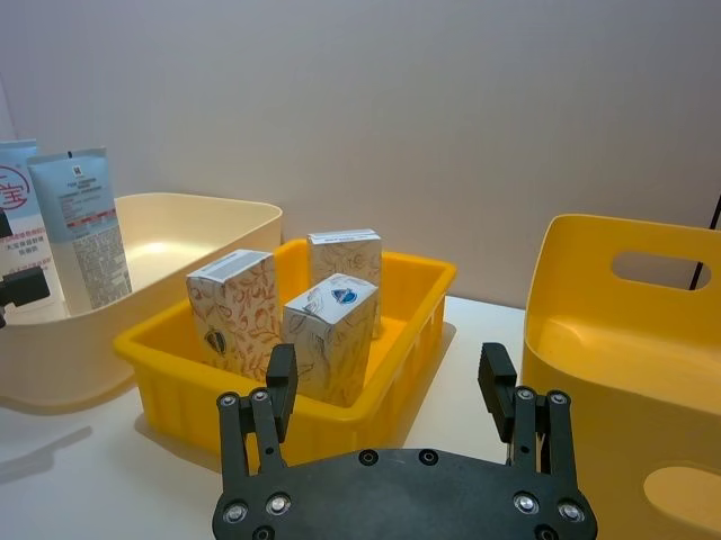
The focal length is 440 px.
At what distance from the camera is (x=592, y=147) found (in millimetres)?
417

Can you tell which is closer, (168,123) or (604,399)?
(604,399)

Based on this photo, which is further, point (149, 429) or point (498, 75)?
point (498, 75)

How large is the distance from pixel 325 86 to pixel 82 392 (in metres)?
0.38

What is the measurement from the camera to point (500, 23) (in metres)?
0.41

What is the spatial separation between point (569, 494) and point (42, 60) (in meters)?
0.84

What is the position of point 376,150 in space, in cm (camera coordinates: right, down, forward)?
(1.6, -13.5, 49.9)

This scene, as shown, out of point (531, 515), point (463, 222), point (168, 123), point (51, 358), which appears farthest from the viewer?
point (168, 123)

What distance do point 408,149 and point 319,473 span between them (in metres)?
0.42

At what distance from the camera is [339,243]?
1.235 ft

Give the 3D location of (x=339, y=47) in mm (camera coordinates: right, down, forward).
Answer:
(-24, -239, 472)

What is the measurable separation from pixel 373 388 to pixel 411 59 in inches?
13.74

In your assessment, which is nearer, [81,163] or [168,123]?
[81,163]

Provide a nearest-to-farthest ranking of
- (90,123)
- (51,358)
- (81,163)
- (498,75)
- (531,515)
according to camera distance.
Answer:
(531,515)
(51,358)
(81,163)
(498,75)
(90,123)

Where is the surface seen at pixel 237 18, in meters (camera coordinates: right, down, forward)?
(-0.144, -0.290, 0.504)

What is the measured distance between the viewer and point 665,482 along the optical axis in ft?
0.93

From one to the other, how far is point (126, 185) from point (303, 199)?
0.31 m

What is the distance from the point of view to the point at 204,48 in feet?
1.76

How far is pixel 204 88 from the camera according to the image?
55.5 cm

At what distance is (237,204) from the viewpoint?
0.59 meters

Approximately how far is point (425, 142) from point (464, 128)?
1.72 inches

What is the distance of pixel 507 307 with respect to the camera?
503mm

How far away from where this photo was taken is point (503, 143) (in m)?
0.45
